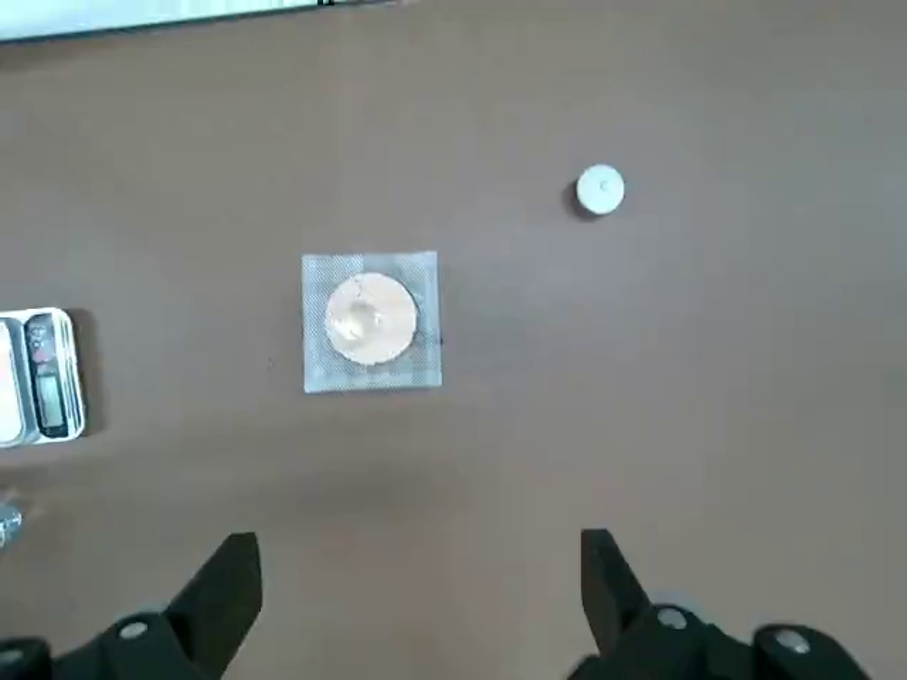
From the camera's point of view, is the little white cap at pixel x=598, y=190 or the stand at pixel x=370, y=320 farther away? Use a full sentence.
Between the little white cap at pixel x=598, y=190 and the stand at pixel x=370, y=320, the one that lies farther from the camera is the little white cap.
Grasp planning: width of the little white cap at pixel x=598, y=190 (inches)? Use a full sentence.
In reality, the little white cap at pixel x=598, y=190 is 2.1 inches wide.
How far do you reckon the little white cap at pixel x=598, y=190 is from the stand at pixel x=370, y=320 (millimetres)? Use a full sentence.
The distance of the little white cap at pixel x=598, y=190 from the stand at pixel x=370, y=320 is about 294 millimetres.
